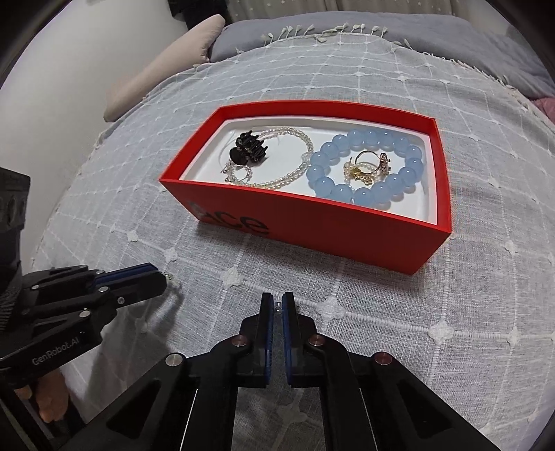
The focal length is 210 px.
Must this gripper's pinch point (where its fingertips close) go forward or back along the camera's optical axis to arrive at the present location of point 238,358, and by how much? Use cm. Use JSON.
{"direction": "back", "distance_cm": 5.9}

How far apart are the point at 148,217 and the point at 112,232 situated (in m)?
0.080

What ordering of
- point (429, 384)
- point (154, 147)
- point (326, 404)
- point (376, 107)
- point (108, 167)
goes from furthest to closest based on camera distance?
point (108, 167)
point (154, 147)
point (376, 107)
point (429, 384)
point (326, 404)

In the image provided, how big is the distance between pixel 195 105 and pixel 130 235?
29.1cm

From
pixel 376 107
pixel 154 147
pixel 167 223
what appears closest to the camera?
pixel 376 107

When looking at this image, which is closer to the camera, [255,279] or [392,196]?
[392,196]

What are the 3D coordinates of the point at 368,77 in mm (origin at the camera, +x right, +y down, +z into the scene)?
(141, -262, 236)

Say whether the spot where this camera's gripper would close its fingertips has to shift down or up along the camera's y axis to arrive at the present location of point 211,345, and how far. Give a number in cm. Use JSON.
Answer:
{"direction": "down", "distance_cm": 3.2}

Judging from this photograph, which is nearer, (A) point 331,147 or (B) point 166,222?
(A) point 331,147

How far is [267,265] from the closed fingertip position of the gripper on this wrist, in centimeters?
2.9

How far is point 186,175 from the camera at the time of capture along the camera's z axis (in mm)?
147

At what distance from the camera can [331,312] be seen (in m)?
0.119

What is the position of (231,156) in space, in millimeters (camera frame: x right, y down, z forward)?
(-34, -64, 143)

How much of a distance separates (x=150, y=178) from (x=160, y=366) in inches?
10.50

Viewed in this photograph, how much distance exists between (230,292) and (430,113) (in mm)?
289

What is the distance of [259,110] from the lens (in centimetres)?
15.2

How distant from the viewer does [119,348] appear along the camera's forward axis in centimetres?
14.5

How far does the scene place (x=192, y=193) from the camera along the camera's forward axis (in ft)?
0.429

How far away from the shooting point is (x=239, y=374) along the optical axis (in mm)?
64

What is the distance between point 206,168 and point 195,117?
23.1cm

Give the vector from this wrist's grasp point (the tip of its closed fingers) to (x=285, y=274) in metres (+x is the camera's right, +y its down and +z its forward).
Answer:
(0.003, -0.017, 0.010)

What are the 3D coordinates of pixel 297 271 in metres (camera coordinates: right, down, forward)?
(0.012, 0.017, 0.138)

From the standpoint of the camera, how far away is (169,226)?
7.54 inches

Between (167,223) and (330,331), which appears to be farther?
(167,223)

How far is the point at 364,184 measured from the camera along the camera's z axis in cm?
11.0

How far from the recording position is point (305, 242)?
5.30 inches

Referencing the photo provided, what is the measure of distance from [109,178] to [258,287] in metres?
0.419
